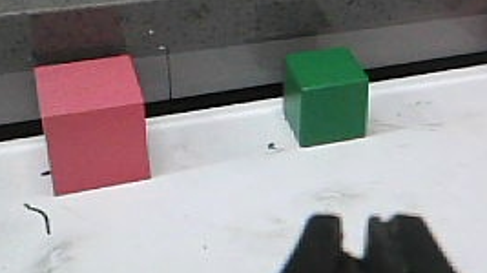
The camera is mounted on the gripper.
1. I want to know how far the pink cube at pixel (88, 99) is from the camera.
543 millimeters
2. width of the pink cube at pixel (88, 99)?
58 millimeters
